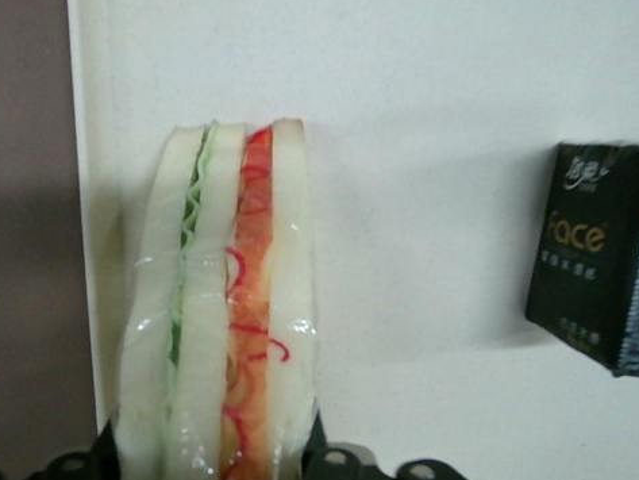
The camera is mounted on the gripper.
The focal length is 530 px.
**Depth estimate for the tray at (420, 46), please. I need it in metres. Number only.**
0.196

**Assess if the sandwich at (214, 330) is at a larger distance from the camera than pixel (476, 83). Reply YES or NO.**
NO

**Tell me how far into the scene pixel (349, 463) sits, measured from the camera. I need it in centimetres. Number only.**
11.8

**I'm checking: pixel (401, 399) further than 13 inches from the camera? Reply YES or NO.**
NO

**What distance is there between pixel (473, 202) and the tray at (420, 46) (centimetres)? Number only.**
6.4

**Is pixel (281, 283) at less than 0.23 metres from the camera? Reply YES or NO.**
YES

